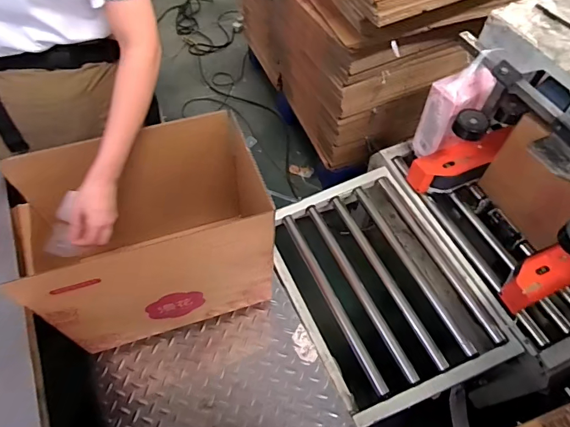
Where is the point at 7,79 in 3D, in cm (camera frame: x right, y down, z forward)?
(-46.4, -22.3, 67.3)

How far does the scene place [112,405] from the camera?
0.852 metres

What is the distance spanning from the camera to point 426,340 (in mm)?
981

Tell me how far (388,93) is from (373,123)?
0.136 m

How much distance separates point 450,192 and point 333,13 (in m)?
0.596

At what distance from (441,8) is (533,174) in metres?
0.481

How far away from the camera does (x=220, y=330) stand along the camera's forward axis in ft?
3.155

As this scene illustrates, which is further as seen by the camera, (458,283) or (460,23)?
(460,23)

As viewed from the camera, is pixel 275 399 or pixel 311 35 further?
pixel 311 35

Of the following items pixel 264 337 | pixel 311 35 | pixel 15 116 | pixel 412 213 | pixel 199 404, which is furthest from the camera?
pixel 311 35

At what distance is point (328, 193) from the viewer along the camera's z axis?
1198mm

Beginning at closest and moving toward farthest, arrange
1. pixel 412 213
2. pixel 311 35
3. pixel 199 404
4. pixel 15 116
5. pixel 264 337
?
1. pixel 15 116
2. pixel 199 404
3. pixel 264 337
4. pixel 412 213
5. pixel 311 35

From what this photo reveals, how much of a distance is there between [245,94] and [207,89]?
0.200 m

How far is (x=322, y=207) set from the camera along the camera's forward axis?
118.0 centimetres

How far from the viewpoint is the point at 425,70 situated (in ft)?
4.577

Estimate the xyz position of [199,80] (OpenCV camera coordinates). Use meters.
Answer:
(-0.446, -0.692, 2.142)

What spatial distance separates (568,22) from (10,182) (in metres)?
1.201

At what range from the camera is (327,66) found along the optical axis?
1330 millimetres

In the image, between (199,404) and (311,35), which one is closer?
(199,404)

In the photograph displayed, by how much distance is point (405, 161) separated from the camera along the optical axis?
1229 mm

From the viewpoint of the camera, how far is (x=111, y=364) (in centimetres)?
90.2

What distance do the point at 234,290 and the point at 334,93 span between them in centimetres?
77.4

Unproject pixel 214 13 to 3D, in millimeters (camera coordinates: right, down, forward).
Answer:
(-426, -1202, 2487)
